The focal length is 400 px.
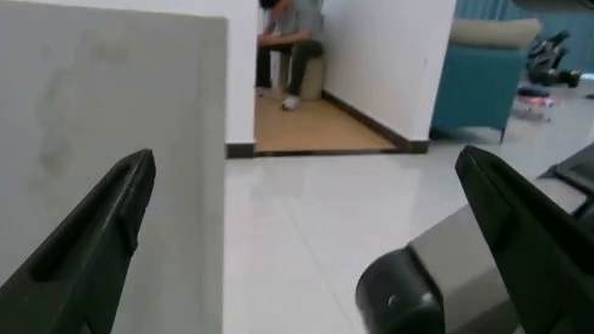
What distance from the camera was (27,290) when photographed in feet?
0.237

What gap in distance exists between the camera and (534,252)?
9.1 centimetres

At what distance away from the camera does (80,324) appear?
0.242 ft

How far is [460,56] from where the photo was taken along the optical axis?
2202 millimetres

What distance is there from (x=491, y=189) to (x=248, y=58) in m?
1.637

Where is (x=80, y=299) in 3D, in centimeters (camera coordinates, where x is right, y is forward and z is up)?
(-4.2, 7.4, -2.6)

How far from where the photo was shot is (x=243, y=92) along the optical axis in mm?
1698

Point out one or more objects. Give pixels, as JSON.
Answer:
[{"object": "white panel", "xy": [51, 181]}]

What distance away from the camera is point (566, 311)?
81 mm

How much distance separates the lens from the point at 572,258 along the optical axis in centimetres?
8.6

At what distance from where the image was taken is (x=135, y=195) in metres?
0.106

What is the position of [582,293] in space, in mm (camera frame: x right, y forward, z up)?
(54, 76, -24)
